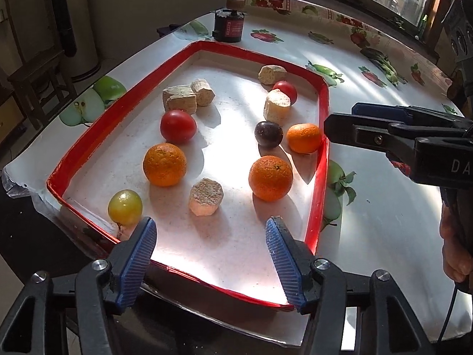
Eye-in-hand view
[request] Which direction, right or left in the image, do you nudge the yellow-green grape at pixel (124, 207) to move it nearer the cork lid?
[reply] right
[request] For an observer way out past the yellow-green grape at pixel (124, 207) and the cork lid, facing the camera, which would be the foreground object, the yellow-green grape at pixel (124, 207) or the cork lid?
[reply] the cork lid
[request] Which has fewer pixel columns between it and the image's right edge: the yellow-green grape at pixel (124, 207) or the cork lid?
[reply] the cork lid
